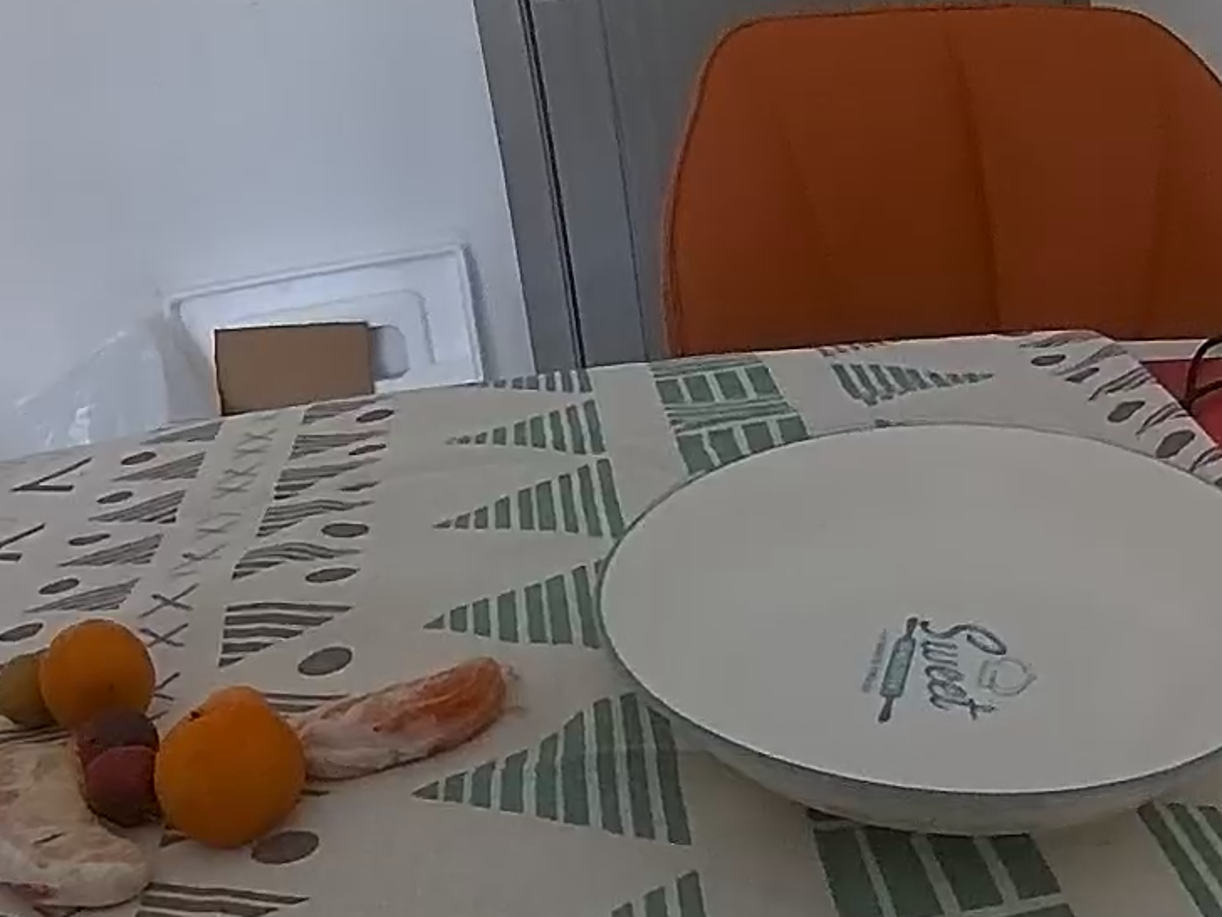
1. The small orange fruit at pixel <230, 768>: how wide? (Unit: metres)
0.043 metres
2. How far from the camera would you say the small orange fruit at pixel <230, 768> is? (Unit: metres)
0.335 metres
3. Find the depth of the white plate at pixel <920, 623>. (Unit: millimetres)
369 millimetres
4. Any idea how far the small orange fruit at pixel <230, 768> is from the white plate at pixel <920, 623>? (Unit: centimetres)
21.2 centimetres
